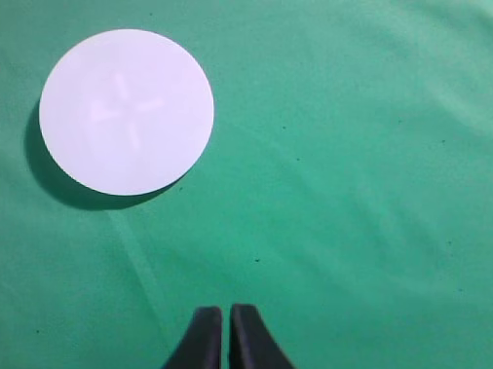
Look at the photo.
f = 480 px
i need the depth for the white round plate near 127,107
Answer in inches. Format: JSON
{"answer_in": 13.0}
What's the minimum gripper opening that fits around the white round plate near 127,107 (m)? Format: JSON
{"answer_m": 0.119}
